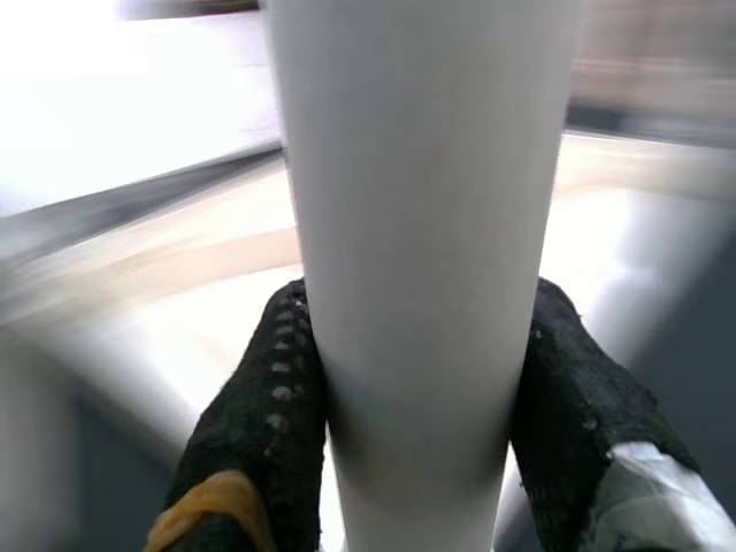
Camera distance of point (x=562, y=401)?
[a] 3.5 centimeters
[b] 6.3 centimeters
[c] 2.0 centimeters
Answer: b
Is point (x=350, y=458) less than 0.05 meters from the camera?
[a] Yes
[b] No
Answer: b
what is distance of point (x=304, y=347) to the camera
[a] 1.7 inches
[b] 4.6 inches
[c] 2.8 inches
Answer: c
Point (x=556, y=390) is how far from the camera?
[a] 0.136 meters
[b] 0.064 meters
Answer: b
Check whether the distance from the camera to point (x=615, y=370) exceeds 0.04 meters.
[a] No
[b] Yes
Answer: b
